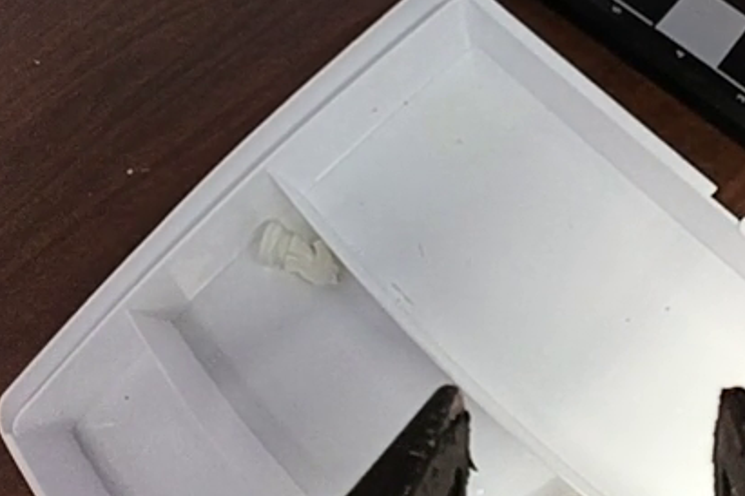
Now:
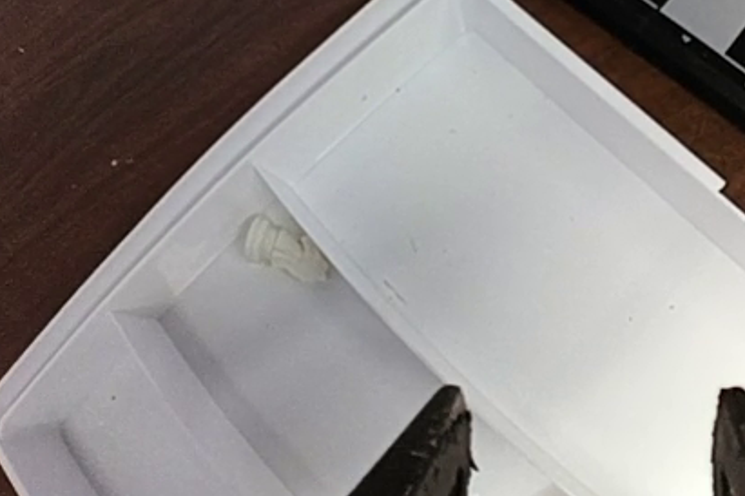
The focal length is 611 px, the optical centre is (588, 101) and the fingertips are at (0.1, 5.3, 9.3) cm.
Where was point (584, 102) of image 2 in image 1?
[584, 113]
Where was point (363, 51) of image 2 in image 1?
[374, 65]
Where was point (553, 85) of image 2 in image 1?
[554, 98]
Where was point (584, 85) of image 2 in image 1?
[584, 98]
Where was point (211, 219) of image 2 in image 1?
[226, 225]
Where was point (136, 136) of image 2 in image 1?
[151, 146]
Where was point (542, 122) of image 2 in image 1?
[544, 133]
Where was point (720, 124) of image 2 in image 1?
[713, 134]
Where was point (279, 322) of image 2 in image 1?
[291, 324]
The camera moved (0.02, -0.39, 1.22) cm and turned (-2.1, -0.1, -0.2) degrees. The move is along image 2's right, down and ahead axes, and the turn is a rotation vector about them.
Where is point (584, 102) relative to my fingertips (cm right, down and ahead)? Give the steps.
Match in image 1: (584, 113)
Lens distortion: small
Without the rotation = (584, 113) rotated by (2.1, 0.1, 0.2) degrees = (585, 91)
Disparity in y = 91 - 102 = -11 px
Pixels from centre = 91 - 101 = -10 px
Depth = (focal length · move down - pixels from centre · move ahead) / disparity = (611 · (-0.39) - (-10) · 1.22) / (-11) = (-238.29 - (-12.2)) / (-11) = -226.09 / (-11) = 20.6 cm
Right of the camera = (x - centre x) · depth / focal length = (584 - 588) · 20.6 / 611 = -0.1 cm
Down from the camera = (y - centre y) · depth / focal length = (102 - 101) · 20.6 / 611 = 0.0 cm
From the fingertips = (right, down, depth) - fingertips = (-0.1, 0.0, 20.6) - (0.1, 5.3, 9.3) = (-0.2, -5.3, 11.3) cm
If I closed now, would that point be between the fingertips? no
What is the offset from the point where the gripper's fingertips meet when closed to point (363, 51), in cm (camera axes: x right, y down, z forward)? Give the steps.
Match in image 1: (374, 65)
Lens distortion: too large to triangulate
Estimated depth ≈ 20.3 cm
Right of the camera ≈ -7.8 cm
Down from the camera ≈ -1.7 cm
From the fingertips = (right, down, depth) - fingertips = (-7.8, -1.7, 20.3) - (0.1, 5.3, 9.3) = (-7.9, -7.0, 11.0) cm
If I closed now, would that point be between the fingertips? no
